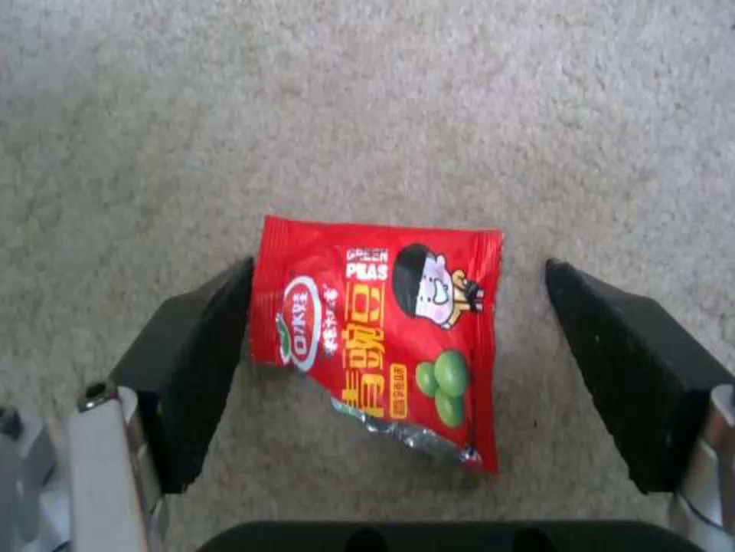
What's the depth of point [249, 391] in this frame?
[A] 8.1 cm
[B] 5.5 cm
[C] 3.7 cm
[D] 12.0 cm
D

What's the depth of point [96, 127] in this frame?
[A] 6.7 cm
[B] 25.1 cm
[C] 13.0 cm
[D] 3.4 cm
C

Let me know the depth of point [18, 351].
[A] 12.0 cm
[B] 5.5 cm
A

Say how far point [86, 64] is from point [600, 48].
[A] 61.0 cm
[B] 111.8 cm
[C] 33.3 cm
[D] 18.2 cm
D

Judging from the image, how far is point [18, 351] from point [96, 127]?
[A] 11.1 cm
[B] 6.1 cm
B

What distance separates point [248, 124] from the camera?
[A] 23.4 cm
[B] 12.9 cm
B

